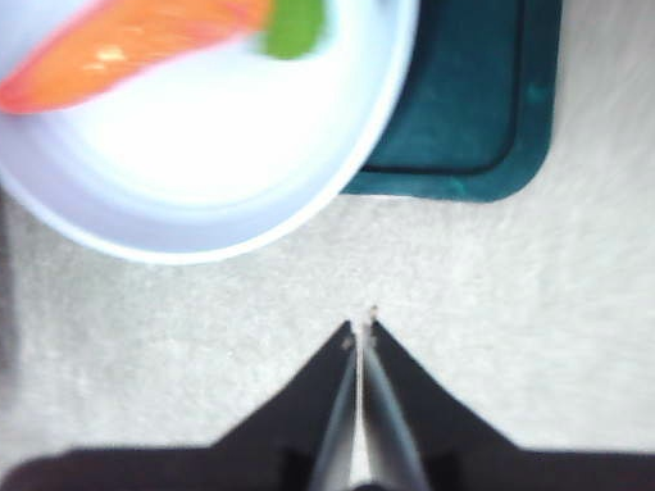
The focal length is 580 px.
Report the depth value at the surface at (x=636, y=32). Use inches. approximately 7.0 in
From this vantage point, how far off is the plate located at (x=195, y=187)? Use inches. approximately 9.3 in
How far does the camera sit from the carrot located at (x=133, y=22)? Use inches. approximately 7.5 in
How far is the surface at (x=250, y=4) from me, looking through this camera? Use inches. approximately 7.0 in
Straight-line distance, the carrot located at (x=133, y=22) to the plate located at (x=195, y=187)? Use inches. approximately 2.7 in
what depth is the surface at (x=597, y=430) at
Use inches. approximately 8.9 in
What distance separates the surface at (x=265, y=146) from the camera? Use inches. approximately 8.7 in
